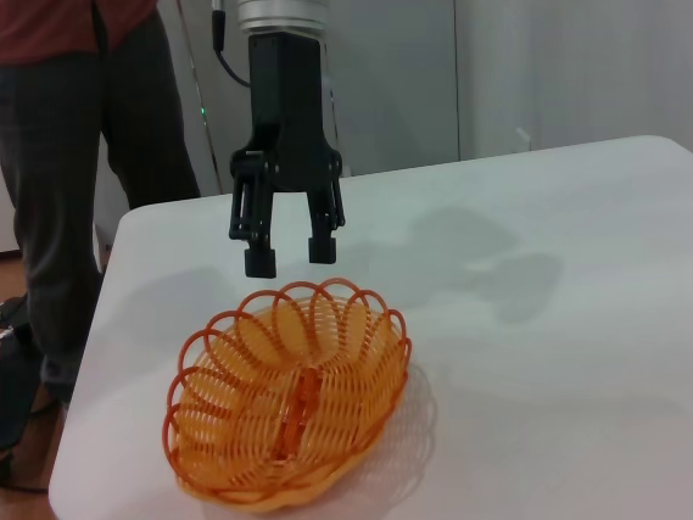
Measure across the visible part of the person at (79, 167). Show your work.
Physical size ≈ 32.0 cm
Edges: (5, 181), (186, 148)
Size in pixels = √((186 − 5)² + (181 − 148)²) = 184 px
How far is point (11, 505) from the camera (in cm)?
138.2
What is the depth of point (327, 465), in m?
0.41
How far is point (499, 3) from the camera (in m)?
1.63
